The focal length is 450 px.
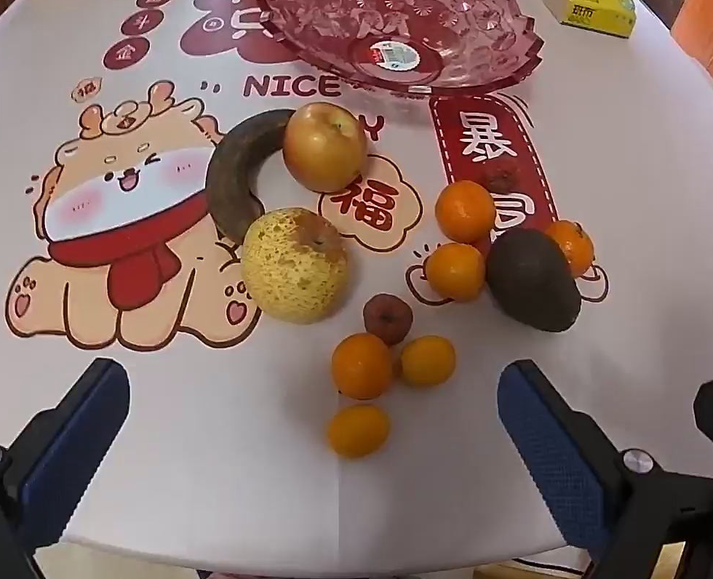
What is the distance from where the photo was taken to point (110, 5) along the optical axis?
444mm

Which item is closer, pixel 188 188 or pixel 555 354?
pixel 555 354

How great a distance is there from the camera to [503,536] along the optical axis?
245 mm

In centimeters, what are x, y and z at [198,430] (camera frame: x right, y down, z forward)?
(-9.5, 9.0, 25.6)

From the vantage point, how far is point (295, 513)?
0.794ft

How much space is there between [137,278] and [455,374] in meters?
0.229

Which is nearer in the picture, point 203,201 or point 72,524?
point 72,524

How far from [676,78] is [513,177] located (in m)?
0.440

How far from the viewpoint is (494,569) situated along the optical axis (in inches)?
32.04

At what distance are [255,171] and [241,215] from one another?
6.0 centimetres

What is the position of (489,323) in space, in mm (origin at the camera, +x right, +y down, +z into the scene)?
(93, 25, 305)

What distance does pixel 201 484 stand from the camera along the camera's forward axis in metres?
0.242

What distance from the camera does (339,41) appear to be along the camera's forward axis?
418 millimetres

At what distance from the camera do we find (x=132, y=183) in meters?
0.326

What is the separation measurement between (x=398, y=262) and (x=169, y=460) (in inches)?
8.06

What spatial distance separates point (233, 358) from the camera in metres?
0.278

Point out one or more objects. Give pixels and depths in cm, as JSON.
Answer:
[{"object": "speckled pear", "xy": [295, 265], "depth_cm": 24.6}, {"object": "blackened banana", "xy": [239, 174], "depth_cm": 30.7}, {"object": "dark avocado", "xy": [533, 280], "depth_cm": 27.0}, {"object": "apple", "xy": [326, 145], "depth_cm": 29.2}]

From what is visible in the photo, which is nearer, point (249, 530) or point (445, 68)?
point (249, 530)
